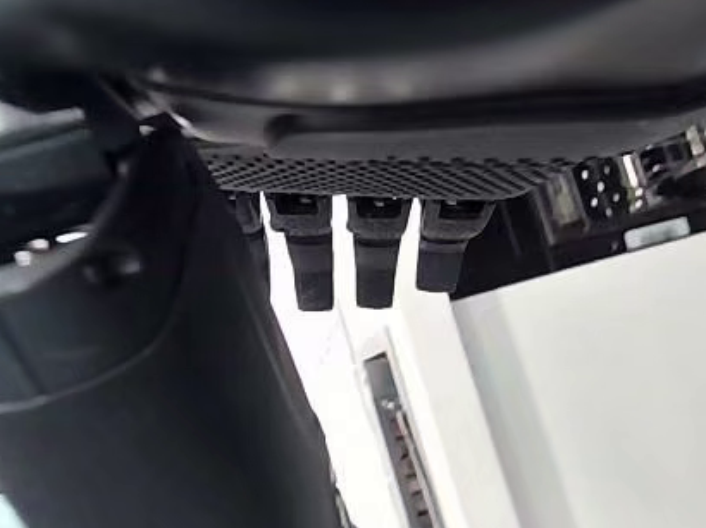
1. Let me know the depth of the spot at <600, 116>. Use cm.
~6.0 centimetres.
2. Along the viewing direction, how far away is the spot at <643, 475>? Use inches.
~16.9 inches.
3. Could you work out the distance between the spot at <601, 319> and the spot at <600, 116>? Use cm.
~43.1 centimetres.
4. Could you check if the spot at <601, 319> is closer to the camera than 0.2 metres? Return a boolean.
False
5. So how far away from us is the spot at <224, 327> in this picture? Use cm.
~6.1 centimetres.
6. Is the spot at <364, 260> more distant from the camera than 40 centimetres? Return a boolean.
False
